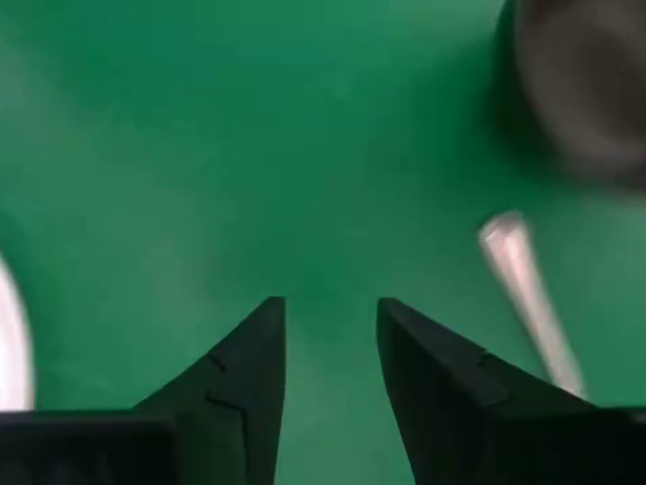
The estimated depth of the surface at (46, 263) from the camera is 0.228 meters.
The surface at (510, 403) lies at roughly 0.062 meters from the camera.
The 3D distance between the surface at (22, 77) and the surface at (534, 345) comes to 0.328 meters.
For the surface at (22, 77) versus the surface at (534, 345), the deeper object is the surface at (534, 345).
